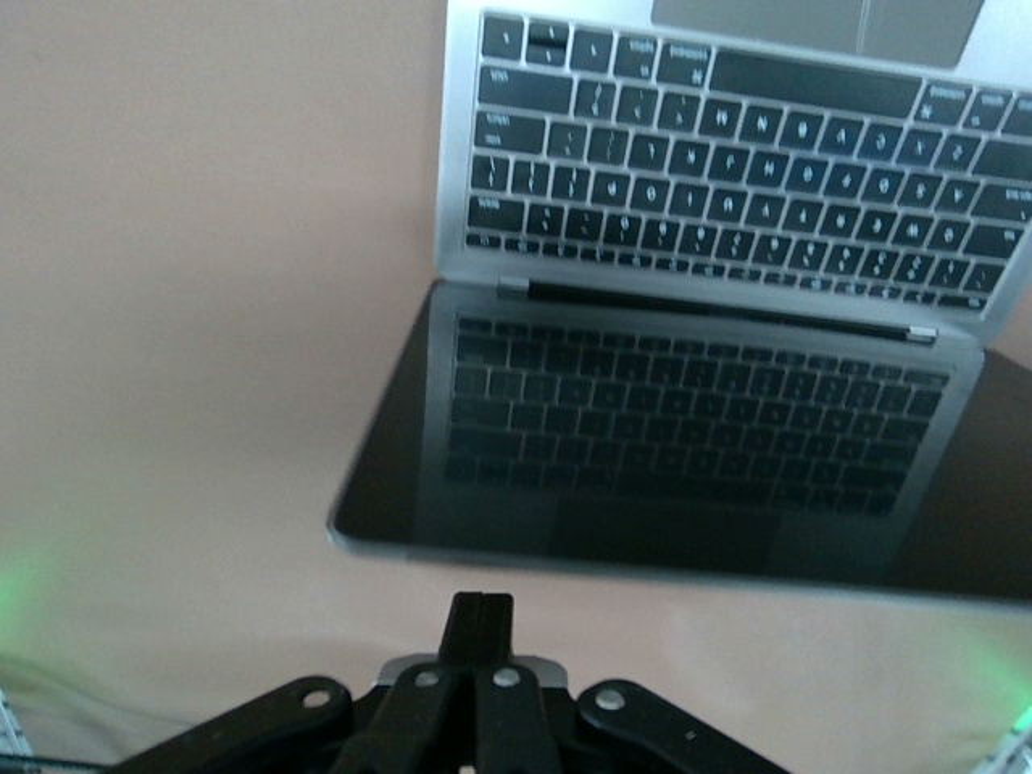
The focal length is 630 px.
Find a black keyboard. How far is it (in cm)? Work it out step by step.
Location: (632, 152)
Edge pixels: (733, 279), (766, 55)
Apparent size = √((766 − 733)² + (279 − 55)²) = 226 px
Real size ≈ 10.0 cm
Distance = focal length × real size ÷ apparent size = 630 × 10.0 ÷ 226 = 27.9 cm
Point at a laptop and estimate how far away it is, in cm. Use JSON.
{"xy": [732, 262], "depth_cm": 31.2}
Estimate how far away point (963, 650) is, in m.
0.469
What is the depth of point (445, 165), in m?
0.287
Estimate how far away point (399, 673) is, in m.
0.127
